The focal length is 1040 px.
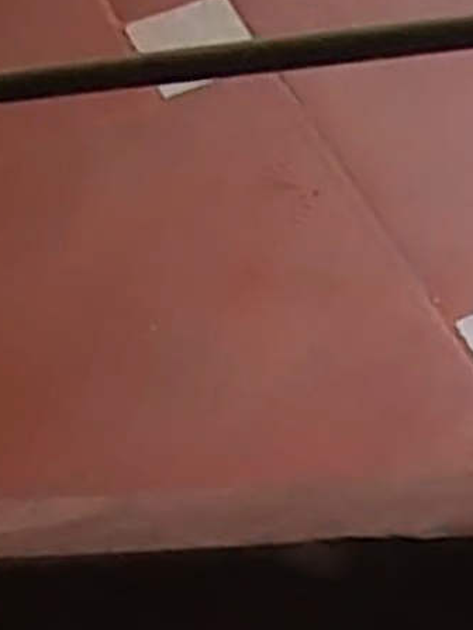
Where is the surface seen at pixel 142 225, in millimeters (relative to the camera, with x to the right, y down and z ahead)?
(-54, -53, 624)

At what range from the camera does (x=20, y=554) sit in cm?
19.1

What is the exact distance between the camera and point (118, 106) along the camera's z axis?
0.67m

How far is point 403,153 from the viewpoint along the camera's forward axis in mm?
624

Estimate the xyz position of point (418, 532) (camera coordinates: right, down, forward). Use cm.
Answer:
(3.0, 3.5, 17.1)

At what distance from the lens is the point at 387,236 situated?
0.60 metres

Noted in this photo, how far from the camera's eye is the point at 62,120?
0.65m

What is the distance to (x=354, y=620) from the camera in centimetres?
17.8

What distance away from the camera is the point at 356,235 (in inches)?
23.91

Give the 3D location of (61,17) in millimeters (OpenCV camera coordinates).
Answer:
(-118, -201, 707)

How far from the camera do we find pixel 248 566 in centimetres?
17.9

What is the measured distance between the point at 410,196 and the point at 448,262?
0.05m

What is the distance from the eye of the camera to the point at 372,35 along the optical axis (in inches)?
5.87
